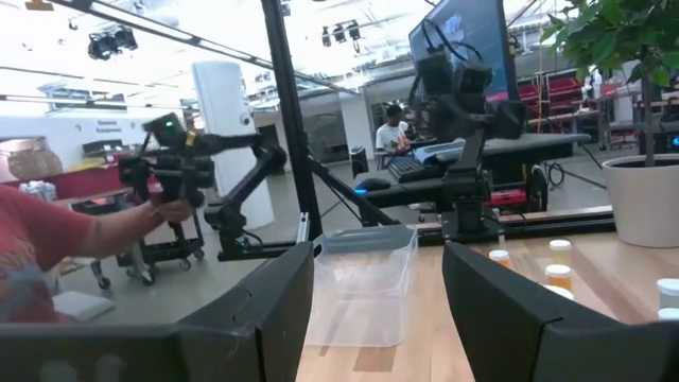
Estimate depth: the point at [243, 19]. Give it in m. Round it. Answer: approximately 4.3 metres
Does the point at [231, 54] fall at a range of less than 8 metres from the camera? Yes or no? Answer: yes
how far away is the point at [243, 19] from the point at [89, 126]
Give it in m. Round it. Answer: approximately 2.4 metres
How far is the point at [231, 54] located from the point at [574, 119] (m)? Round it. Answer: approximately 4.8 metres
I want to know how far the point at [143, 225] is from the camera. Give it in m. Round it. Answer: approximately 0.8 metres
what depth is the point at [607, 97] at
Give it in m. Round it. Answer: approximately 4.3 metres
